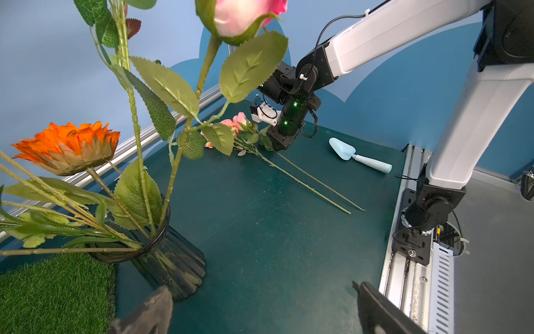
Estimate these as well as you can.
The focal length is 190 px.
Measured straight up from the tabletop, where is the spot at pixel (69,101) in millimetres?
~201mm.
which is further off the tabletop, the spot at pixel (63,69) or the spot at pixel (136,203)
The spot at pixel (63,69).
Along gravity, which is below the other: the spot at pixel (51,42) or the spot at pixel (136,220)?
The spot at pixel (136,220).
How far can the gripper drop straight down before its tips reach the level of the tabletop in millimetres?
~310mm.
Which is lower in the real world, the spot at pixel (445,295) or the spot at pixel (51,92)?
The spot at pixel (445,295).
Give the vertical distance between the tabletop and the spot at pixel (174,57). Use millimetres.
~204mm.
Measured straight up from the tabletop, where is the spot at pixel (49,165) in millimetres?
~272mm.
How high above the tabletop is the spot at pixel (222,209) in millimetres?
~0mm.
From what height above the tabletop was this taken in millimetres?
~416mm.
